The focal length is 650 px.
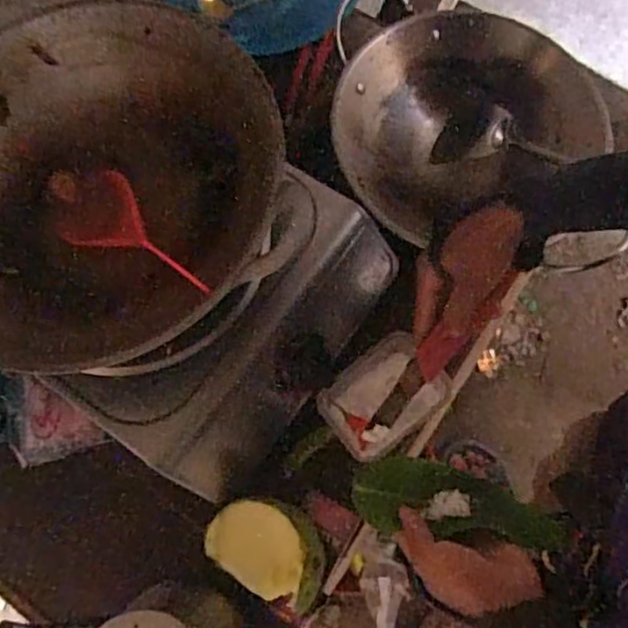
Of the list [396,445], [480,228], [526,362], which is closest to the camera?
[480,228]

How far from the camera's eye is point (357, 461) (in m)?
0.57

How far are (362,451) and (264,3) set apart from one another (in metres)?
0.49

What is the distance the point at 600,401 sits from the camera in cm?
134.7

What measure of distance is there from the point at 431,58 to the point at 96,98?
335 mm

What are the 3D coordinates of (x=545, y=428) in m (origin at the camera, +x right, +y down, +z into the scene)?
(0.478, 0.236, 1.325)

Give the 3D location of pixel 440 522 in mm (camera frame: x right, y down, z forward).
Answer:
(101, 165, 516)

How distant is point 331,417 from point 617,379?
3.320 feet

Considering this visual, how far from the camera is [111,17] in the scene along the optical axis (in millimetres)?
527

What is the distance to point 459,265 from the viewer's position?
519 mm

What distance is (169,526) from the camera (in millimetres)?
613

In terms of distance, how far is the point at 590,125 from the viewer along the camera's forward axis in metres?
0.64

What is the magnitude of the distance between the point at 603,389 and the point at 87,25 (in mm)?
1222

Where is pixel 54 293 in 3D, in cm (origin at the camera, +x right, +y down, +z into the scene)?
(-21.7, -1.8, 55.1)

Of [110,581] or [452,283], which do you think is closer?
[452,283]

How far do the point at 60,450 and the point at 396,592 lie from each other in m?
0.56

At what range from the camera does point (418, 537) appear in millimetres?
488

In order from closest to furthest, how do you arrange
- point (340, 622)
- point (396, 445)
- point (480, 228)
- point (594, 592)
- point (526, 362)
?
point (594, 592) → point (480, 228) → point (396, 445) → point (340, 622) → point (526, 362)

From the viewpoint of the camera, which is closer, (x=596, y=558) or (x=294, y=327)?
(x=596, y=558)

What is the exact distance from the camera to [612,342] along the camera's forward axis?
1.39 m

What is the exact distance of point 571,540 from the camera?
47.7 cm

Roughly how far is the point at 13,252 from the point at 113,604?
32.5 cm

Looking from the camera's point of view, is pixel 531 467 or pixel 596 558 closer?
pixel 596 558
